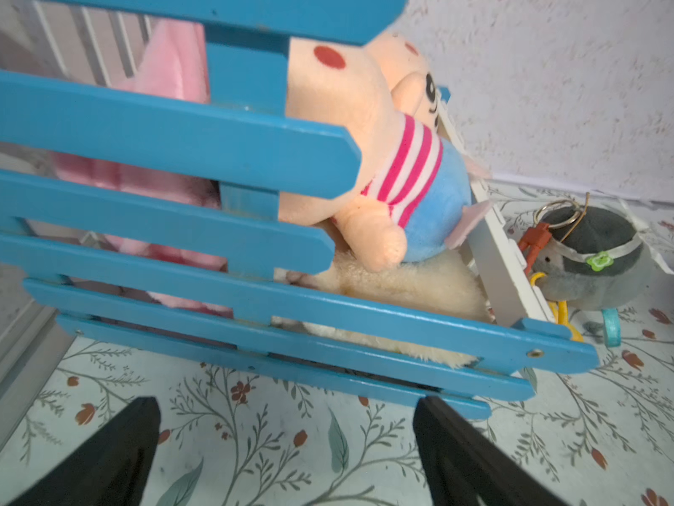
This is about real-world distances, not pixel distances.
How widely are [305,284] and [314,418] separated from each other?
89mm

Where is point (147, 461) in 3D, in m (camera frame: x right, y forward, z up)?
(-0.058, 0.079, -0.060)

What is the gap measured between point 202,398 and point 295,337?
0.079 meters

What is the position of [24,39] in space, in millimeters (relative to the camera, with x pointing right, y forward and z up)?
(-140, 105, 91)

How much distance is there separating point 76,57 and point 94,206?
10.1cm

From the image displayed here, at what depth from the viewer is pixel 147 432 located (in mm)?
79

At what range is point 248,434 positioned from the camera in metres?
0.164

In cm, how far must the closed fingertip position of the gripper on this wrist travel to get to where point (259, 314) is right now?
5.1

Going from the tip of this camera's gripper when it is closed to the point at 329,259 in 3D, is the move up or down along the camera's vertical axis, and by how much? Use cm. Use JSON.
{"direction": "up", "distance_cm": 4.7}

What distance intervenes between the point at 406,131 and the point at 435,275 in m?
0.077

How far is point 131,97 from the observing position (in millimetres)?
70

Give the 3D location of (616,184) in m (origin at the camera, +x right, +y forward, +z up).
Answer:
(0.391, 0.471, 0.093)

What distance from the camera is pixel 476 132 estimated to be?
42.1 cm

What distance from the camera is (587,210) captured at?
25.0 cm

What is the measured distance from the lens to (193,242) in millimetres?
103

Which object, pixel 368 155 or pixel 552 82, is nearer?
pixel 368 155

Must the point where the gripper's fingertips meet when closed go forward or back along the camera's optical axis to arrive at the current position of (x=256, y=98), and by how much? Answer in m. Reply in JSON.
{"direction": "back", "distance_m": 0.021}

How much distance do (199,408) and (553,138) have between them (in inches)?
20.26

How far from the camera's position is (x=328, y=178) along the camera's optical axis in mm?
83

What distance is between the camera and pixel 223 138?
0.076 m

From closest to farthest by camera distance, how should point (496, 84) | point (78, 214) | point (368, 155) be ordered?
1. point (78, 214)
2. point (368, 155)
3. point (496, 84)

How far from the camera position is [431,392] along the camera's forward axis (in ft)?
0.605

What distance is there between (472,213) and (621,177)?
1.475 ft

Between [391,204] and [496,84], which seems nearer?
[391,204]

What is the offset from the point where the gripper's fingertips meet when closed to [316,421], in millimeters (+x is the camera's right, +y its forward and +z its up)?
(1, 83, -49)

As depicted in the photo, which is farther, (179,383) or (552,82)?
(552,82)

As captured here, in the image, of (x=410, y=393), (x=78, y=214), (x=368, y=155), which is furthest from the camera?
(x=410, y=393)
